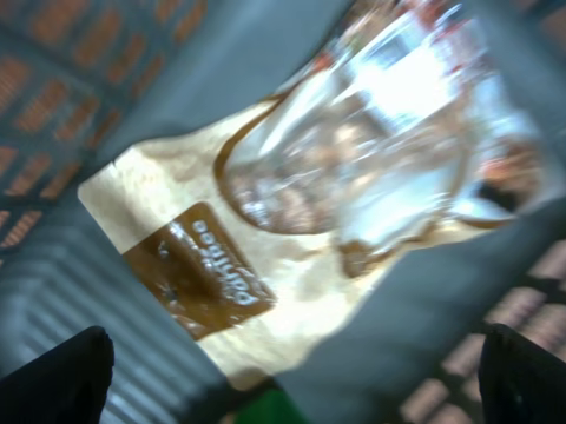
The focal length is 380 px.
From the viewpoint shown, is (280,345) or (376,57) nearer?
(376,57)

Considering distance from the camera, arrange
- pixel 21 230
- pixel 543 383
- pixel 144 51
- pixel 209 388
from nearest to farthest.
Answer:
pixel 543 383 → pixel 144 51 → pixel 21 230 → pixel 209 388

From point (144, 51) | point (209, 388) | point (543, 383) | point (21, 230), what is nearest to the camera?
point (543, 383)

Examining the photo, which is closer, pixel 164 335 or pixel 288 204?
pixel 288 204

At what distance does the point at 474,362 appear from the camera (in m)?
0.204

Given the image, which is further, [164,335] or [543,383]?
[164,335]

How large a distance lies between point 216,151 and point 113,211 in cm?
6.9

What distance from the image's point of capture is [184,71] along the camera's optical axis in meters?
0.213

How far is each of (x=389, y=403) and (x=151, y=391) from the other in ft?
0.483

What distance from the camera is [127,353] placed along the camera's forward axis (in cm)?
23.7

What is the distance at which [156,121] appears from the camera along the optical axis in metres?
0.219

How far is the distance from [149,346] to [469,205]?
0.212 m

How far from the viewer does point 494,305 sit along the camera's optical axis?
0.220m

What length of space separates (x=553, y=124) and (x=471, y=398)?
0.531 ft

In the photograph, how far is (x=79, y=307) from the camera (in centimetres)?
23.4

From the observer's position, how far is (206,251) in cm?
22.3

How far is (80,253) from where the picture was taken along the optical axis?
0.757 feet

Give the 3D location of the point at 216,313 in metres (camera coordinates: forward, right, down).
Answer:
(0.228, -0.040, 0.061)

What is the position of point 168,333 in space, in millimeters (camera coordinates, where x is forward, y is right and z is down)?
(238, -72, 76)

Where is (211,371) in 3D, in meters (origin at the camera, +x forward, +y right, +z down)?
(0.238, -0.044, 0.100)

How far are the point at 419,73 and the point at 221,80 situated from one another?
11.1 cm

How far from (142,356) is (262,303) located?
0.085m

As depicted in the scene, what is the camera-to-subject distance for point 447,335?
8.90 inches
